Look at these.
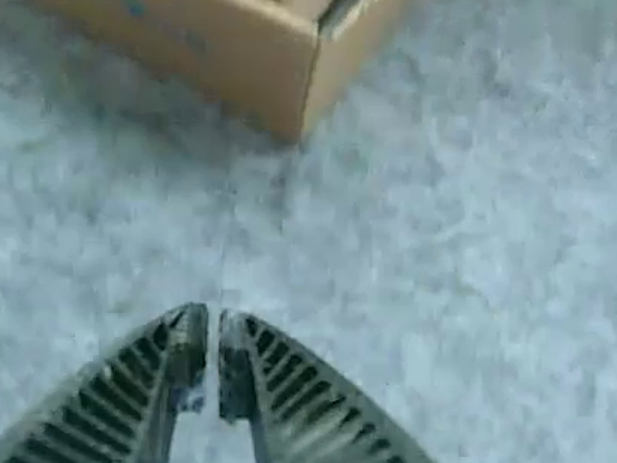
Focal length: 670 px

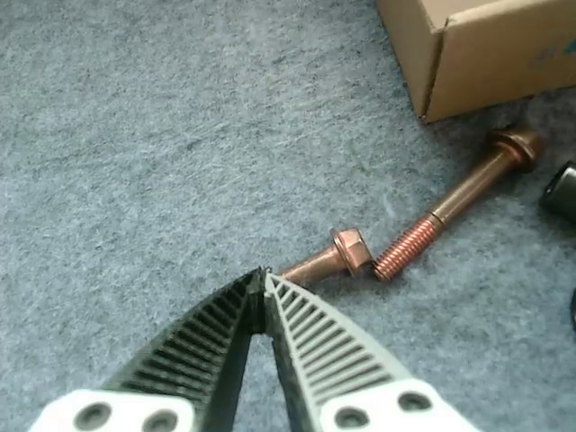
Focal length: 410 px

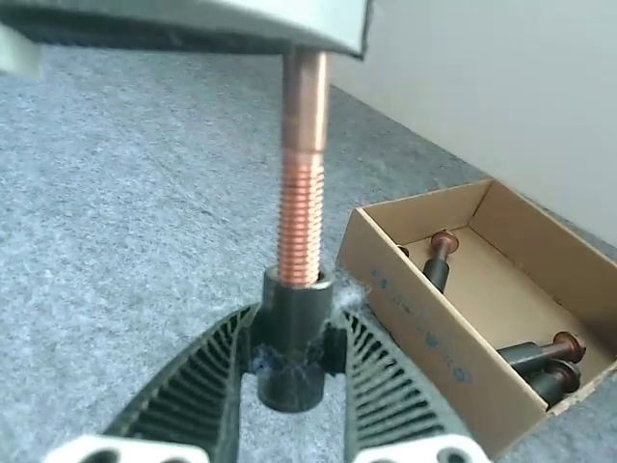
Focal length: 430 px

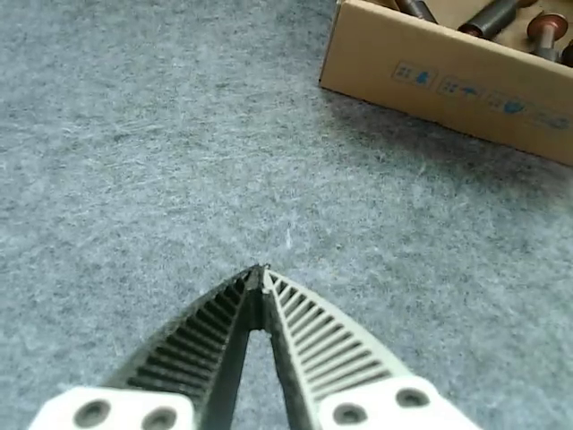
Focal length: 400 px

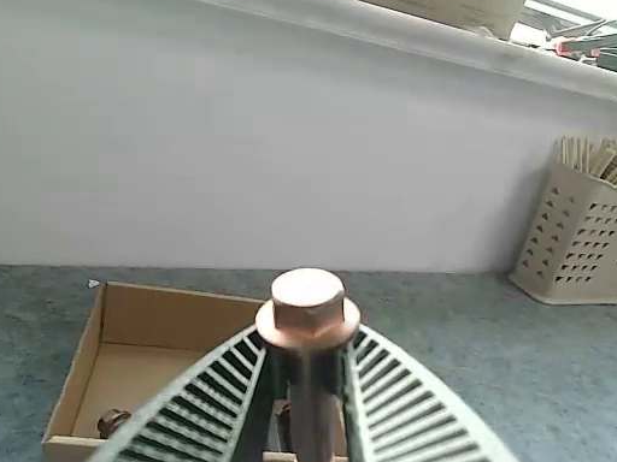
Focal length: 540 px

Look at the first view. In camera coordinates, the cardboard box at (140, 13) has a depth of 202 millimeters.
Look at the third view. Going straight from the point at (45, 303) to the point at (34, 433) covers 76 millimeters.
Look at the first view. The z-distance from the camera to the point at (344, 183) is 210 millimeters.
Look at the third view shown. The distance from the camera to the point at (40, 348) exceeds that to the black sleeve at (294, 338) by 114 millimeters.
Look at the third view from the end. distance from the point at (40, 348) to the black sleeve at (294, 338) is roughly 181 millimeters
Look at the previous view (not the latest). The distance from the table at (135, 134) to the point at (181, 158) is 26 millimeters.
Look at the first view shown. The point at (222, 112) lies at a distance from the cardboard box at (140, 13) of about 40 millimeters.
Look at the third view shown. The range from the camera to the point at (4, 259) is 259 millimeters.
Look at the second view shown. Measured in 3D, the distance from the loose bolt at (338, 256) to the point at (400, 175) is 46 millimeters.
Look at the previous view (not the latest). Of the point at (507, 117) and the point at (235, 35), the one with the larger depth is the point at (235, 35).
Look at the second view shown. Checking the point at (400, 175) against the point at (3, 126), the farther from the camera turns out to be the point at (3, 126).
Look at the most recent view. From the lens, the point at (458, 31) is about 506 millimeters away.
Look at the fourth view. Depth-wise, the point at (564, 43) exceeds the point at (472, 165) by 40 millimeters.
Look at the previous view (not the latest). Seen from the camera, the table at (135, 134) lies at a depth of 198 millimeters.
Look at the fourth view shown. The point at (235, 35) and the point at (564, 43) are 202 millimeters apart.
